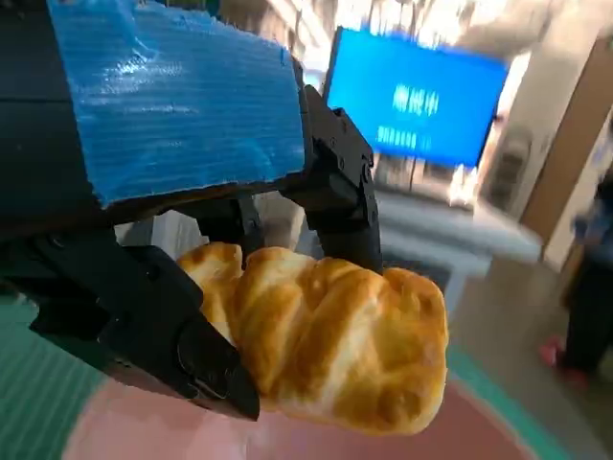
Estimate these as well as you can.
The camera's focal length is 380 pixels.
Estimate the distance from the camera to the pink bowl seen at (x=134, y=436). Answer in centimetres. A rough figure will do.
16 cm.
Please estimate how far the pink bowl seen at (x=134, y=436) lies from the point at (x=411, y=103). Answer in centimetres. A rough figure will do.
121 cm.
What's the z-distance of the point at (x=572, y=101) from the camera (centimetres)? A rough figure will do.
383 cm.
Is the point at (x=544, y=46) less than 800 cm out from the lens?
Yes.
